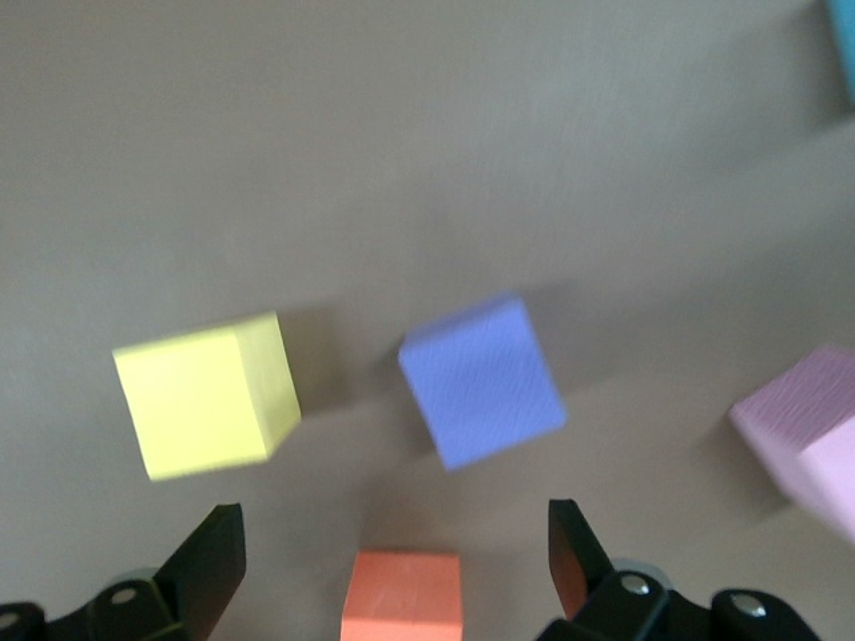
- Suppose the image were accidentally flipped horizontally. Would the small matte purple foam cube near (x=796, y=421) then show up to the left or right of the orange block near (x=405, y=593)?
= left
- If the image were mirrored left-to-right, which side would the small matte purple foam cube near (x=796, y=421) be on relative to the orange block near (x=405, y=593), left or right?
= left
